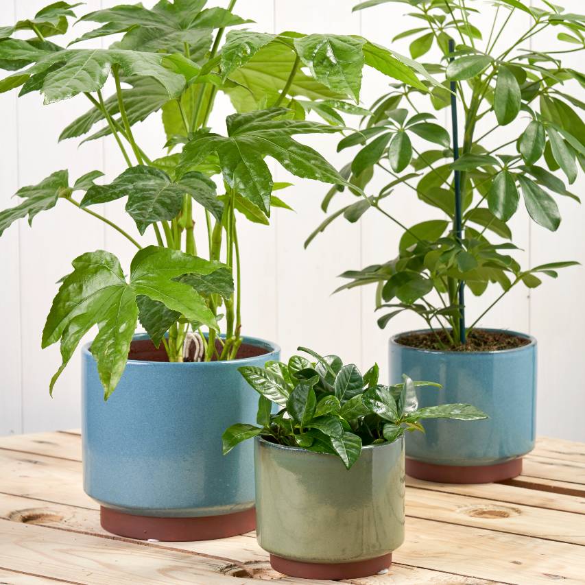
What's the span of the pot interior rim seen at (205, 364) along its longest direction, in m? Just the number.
0.22

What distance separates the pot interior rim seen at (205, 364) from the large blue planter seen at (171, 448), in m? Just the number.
0.10

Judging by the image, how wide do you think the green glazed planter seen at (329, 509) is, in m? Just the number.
0.14

